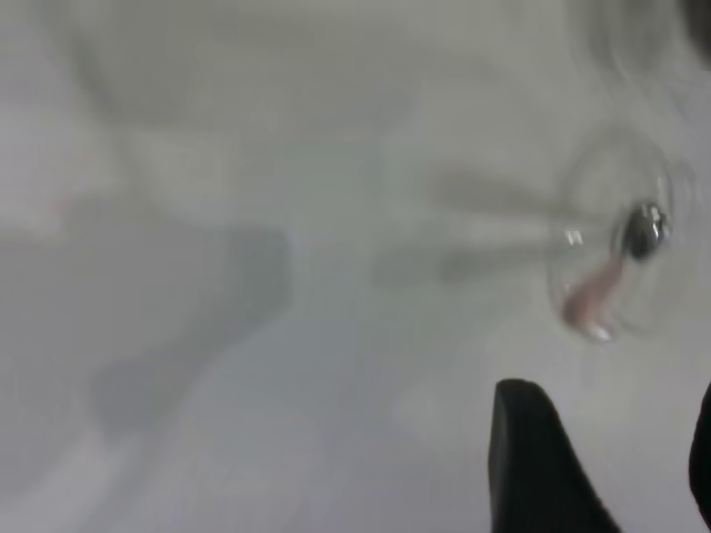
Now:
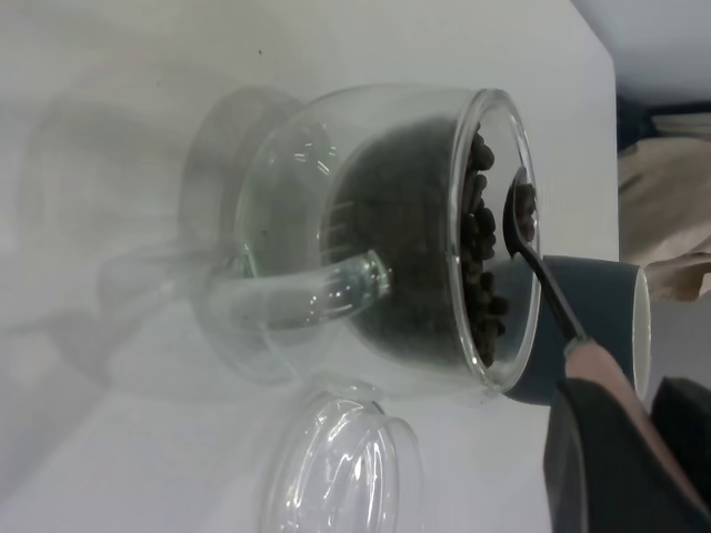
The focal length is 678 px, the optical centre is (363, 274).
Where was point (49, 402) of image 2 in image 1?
[459, 28]
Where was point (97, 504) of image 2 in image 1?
[468, 122]
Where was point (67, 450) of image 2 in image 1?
[461, 70]
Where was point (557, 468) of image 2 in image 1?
on the gripper
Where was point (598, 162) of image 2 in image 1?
out of view
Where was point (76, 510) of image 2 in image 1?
[457, 117]
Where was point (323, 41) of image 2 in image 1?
out of view
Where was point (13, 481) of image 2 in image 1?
[431, 71]
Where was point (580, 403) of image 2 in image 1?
on the gripper
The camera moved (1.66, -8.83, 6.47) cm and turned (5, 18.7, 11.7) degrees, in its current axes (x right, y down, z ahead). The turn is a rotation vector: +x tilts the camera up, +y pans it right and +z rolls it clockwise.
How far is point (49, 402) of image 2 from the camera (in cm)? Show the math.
Same point in image 1: (459, 28)
Lens distortion: small
Without the rotation = (459, 28) rotated by (-5, -18.7, -11.7) degrees = (191, 98)
Parallax in y = 98 − 402 = -304 px
Pixels from centre = 98 − 274 = -176 px
Depth = (focal length × move down − pixels from centre × move ahead) / parallax = (678 × (-8.83) − (-176) × 6.47) / (-304) = (-5986.74 − (-1138.72)) / (-304) = -4848.02 / (-304) = 15.9 cm
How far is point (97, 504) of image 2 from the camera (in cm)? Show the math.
Same point in image 1: (468, 122)
Lens distortion: small
Without the rotation = (468, 122) rotated by (-5, -18.7, -11.7) degrees = (219, 187)
Parallax in y = 187 − 504 = -317 px
Pixels from centre = 187 − 274 = -87 px
Depth = (focal length × move down − pixels from centre × move ahead) / parallax = (678 × (-8.83) − (-87) × 6.47) / (-317) = (-5986.74 − (-562.89)) / (-317) = -5423.85 / (-317) = 17.1 cm
